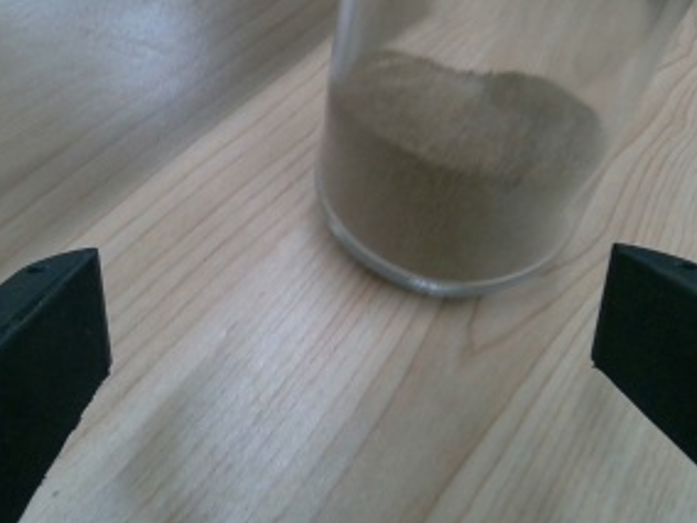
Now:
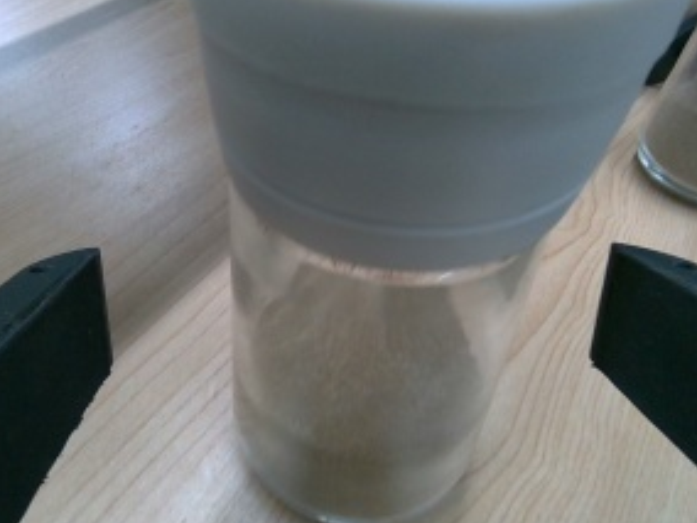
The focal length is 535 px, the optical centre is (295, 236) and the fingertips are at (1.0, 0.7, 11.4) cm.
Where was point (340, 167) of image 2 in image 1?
out of view
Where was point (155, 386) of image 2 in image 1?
[225, 177]
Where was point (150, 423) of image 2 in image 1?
[222, 209]
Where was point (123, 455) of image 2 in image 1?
[195, 236]
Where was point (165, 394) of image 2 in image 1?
[235, 184]
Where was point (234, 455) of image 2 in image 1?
[313, 237]
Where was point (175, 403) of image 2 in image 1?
[246, 193]
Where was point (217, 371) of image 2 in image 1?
[288, 167]
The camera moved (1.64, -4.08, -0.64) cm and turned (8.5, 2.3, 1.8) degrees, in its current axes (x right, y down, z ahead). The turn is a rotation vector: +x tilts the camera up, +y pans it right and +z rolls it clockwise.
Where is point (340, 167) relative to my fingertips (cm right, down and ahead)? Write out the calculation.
Same point in image 1: out of view, so can't triangulate
Depth ≈ 7.5 cm
Right of the camera = (x - centre x) * depth / focal length = (340 - 295) * 7.5 / 535 = 0.6 cm
Down from the camera = (y - centre y) * depth / focal length = (167 - 236) * 7.5 / 535 = -1.0 cm
Offset = (right, down, depth) - fingertips = (0.6, -1.0, 7.5) - (1.0, 0.7, 11.4) = (-0.4, -1.7, -3.9) cm
If I closed now, would that point be between the fingertips? no
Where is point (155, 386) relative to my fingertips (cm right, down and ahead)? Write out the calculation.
Same point in image 1: (225, 177)
Lens distortion: small
Without the rotation = (225, 177) rotated by (-8.5, -2.3, -1.8) degrees = (203, 259)
Disparity in y = 259 - 386 = -127 px
Pixels from centre = 259 - 236 = 23 px
Depth = (focal length * move down - pixels from centre * move ahead) / disparity = (535 * (-4.08) - 23 * (-0.64)) / (-127) = (-2182.8 - (-14.72)) / (-127) = -2168.08 / (-127) = 17.1 cm
Right of the camera = (x - centre x) * depth / focal length = (155 - 295) * 17.1 / 535 = -4.5 cm
Down from the camera = (y - centre y) * depth / focal length = (386 - 236) * 17.1 / 535 = 4.8 cm
Offset = (right, down, depth) - fingertips = (-4.5, 4.8, 17.1) - (1.0, 0.7, 11.4) = (-5.5, 4.1, 5.7) cm
If I closed now, would that point be between the fingertips? no
